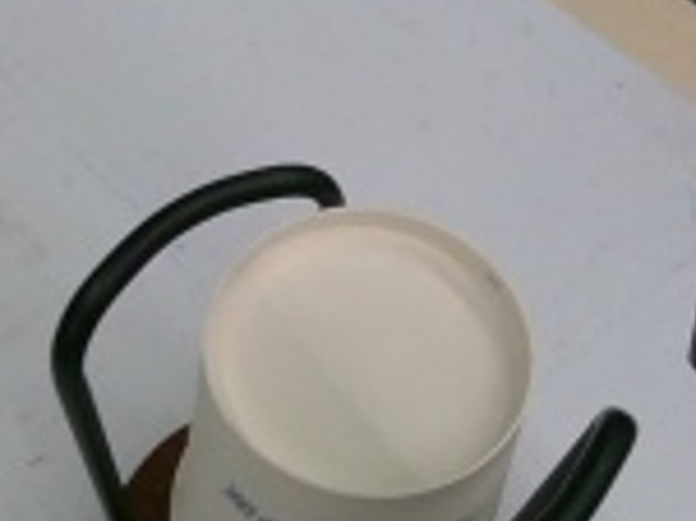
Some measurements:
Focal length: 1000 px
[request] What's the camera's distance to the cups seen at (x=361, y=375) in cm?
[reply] 15.5
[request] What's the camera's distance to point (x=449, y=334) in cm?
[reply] 16.2
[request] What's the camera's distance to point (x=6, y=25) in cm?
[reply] 39.0
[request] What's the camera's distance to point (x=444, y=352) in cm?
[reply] 16.0
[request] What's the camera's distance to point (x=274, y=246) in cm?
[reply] 16.9
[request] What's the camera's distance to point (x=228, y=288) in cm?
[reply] 16.3
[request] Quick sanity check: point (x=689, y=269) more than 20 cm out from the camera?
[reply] Yep
